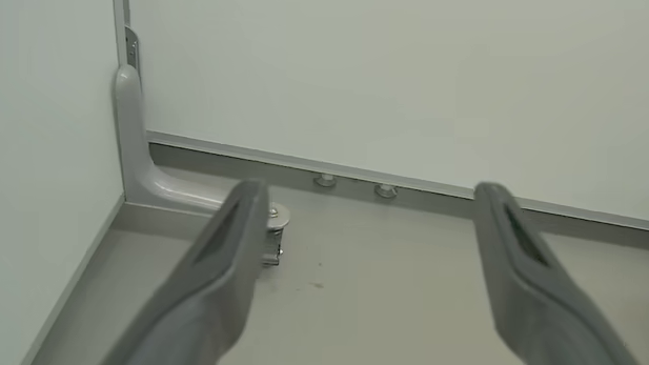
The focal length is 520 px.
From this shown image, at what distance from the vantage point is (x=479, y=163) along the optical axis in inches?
29.60

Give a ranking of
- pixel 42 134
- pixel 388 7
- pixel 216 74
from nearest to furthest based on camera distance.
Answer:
pixel 42 134 < pixel 388 7 < pixel 216 74

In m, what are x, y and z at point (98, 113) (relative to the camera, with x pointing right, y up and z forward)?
(-0.229, 0.071, 0.532)

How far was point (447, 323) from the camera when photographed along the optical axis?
68.3cm

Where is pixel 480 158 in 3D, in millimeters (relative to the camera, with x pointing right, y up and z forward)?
(232, 37, 747)

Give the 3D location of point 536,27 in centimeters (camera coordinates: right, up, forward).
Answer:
(26.4, 19.3, 61.5)

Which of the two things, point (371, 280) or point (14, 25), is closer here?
point (14, 25)

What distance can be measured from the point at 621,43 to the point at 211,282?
2.273 ft

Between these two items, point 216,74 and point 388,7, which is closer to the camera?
point 388,7

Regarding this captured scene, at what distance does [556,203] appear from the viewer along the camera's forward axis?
31.24 inches

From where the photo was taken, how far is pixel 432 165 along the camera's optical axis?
29.91 inches

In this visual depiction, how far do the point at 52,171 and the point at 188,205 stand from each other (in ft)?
0.683

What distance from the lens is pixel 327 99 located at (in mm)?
699

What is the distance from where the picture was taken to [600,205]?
0.791 metres

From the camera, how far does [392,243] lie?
78.1 cm

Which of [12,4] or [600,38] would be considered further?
[600,38]

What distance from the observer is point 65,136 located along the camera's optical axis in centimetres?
47.1

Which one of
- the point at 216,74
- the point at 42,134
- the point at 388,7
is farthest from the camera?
the point at 216,74

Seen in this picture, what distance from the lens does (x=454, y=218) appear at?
33.57 inches

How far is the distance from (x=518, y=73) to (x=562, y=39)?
0.067 metres

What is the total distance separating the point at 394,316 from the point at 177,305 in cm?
63.2

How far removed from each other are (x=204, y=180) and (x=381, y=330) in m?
0.357

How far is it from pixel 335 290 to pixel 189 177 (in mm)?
295
